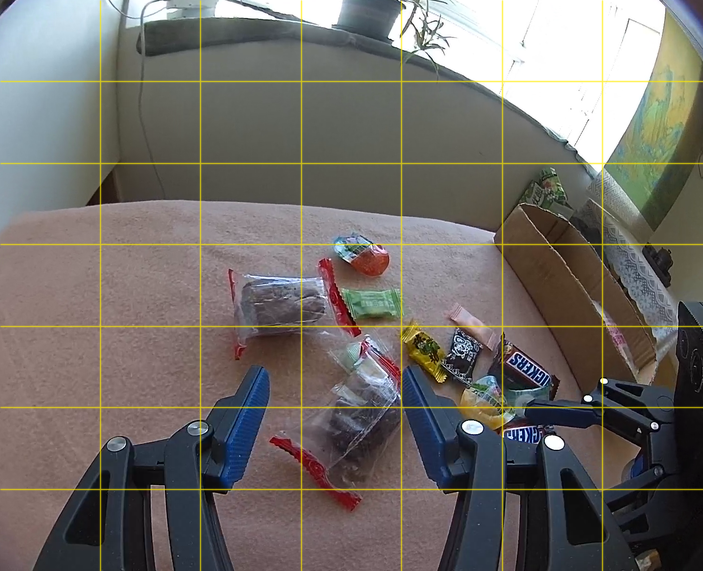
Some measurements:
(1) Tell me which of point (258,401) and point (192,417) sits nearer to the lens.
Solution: point (258,401)
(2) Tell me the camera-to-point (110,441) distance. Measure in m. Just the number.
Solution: 0.055
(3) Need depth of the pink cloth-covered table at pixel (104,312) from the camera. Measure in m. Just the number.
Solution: 0.140
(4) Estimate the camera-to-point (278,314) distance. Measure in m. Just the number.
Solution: 0.150
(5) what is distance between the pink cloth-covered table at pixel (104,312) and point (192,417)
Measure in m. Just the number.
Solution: 0.097
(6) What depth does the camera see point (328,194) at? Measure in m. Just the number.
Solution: 0.709
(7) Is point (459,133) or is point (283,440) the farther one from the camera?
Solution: point (459,133)
